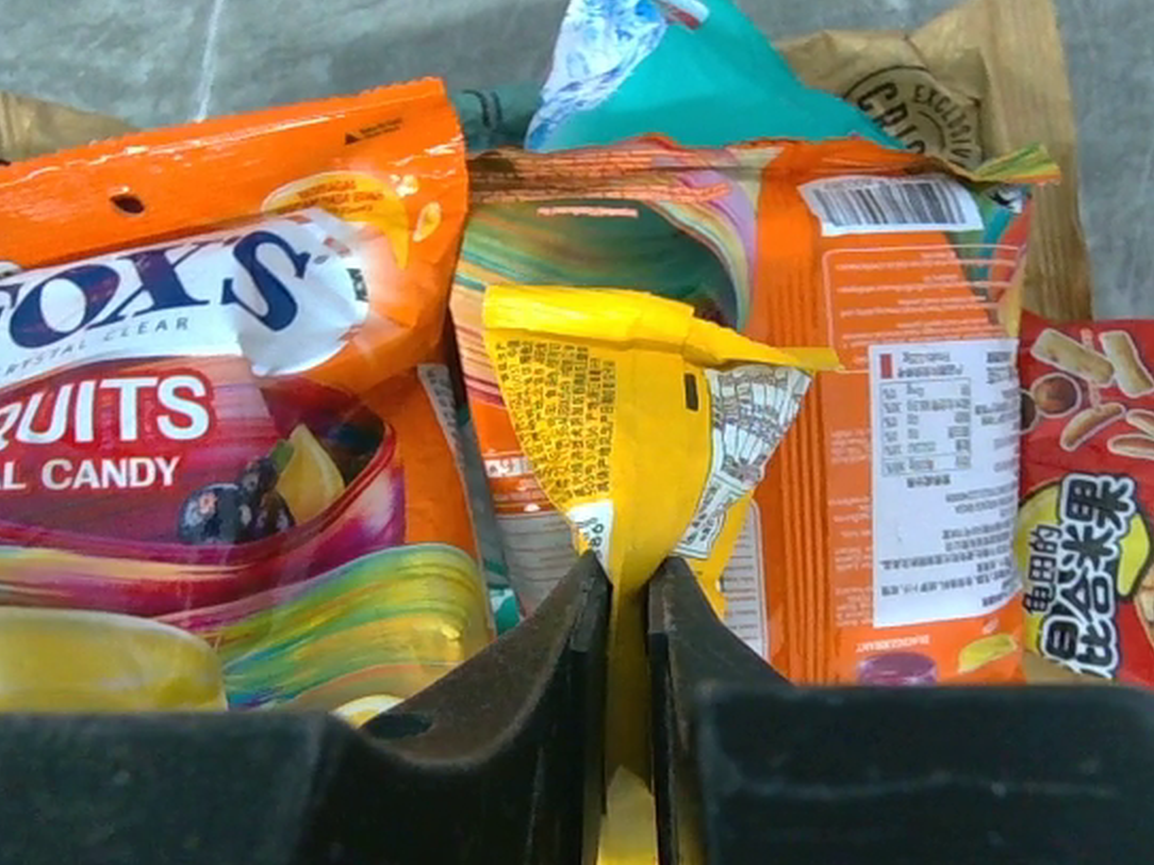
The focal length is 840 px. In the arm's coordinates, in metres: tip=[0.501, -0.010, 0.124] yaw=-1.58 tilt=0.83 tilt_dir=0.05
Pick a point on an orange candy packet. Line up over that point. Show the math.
Orange candy packet: at (203, 365)
Where the gripper would land: (683, 500)
Error right in the image ≈ -0.075 m
Error up in the image ≈ 0.034 m
Image right, in the arm's axes = (cos(yaw), sin(yaw)) = (cos(-1.58), sin(-1.58)) = (-0.009, -1.000)
Image up, in the arm's axes = (-sin(yaw), cos(yaw)) = (1.000, -0.009)
Move = error right × image right + error up × image up = -0.075 × (-0.009, -1.000) + 0.034 × (1.000, -0.009) = (0.035, 0.075) m
New position = tip + move = (0.501, -0.010) + (0.035, 0.075) = (0.536, 0.065) m
Distance to move = √(0.035² + 0.075²) = 0.083 m
Lined up already (within 0.02 m)? 0.083 ≥ 0.02, so no
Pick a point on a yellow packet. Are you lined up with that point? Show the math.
Yellow packet: at (610, 410)
Where the gripper would land: (683, 500)
Error right in the image ≈ -0.006 m
Error up in the image ≈ 0.027 m
Image right, in the arm's axes = (cos(yaw), sin(yaw)) = (cos(-1.58), sin(-1.58)) = (-0.009, -1.000)
Image up, in the arm's axes = (-sin(yaw), cos(yaw)) = (1.000, -0.009)
Move = error right × image right + error up × image up = -0.006 × (-0.009, -1.000) + 0.027 × (1.000, -0.009) = (0.027, 0.006) m
New position = tip + move = (0.501, -0.010) + (0.027, 0.006) = (0.528, -0.004) m
Distance to move = √(0.027² + 0.006²) = 0.028 m
Lined up (within 0.02 m)? 0.028 ≥ 0.02, so no
